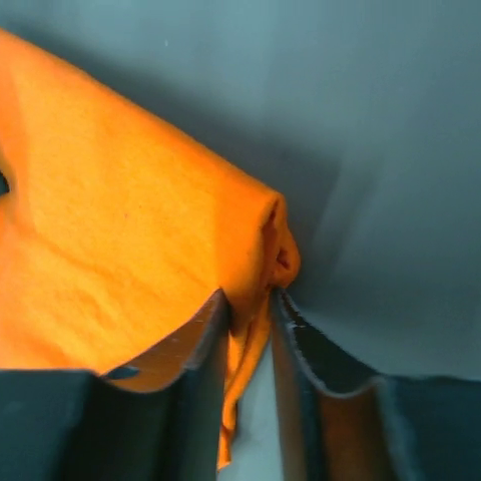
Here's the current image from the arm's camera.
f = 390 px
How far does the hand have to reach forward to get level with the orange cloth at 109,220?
I'd say 0.040 metres.
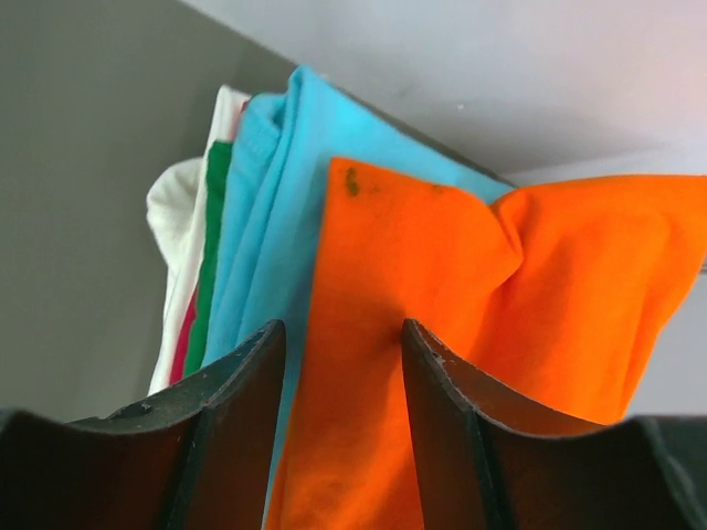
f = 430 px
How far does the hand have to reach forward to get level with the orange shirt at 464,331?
I'd say 0.005 metres.
